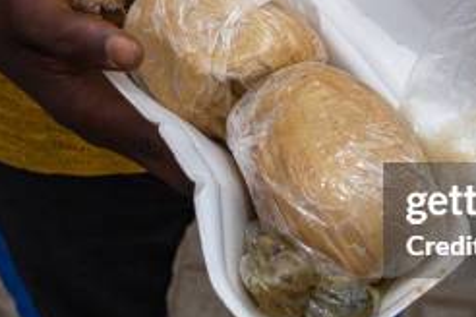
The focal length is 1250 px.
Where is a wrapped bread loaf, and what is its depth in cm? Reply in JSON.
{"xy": [324, 163], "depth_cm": 73.8}
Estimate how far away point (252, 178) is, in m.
0.755
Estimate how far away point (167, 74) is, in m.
0.788
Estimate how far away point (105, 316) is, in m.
1.012
